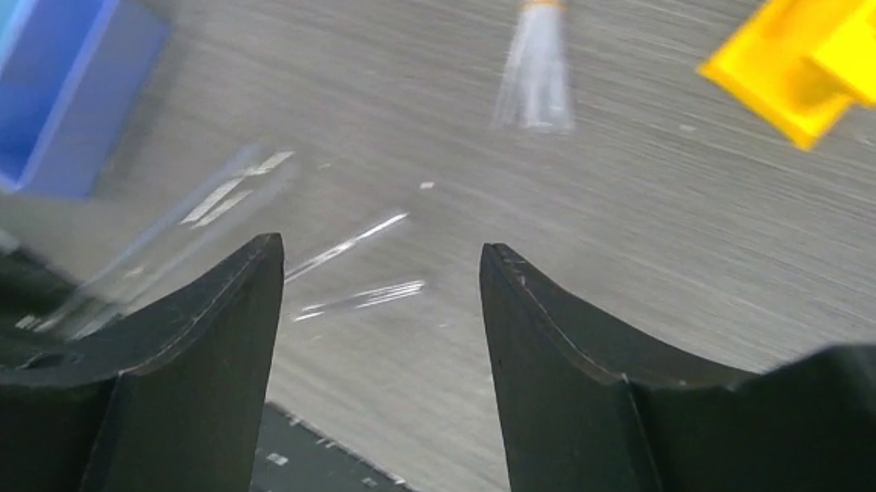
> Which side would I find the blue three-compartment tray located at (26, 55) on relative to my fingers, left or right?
Left, as far as I can tell.
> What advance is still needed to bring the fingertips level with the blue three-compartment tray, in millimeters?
295 mm.
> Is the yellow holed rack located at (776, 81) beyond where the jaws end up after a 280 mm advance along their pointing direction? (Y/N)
N
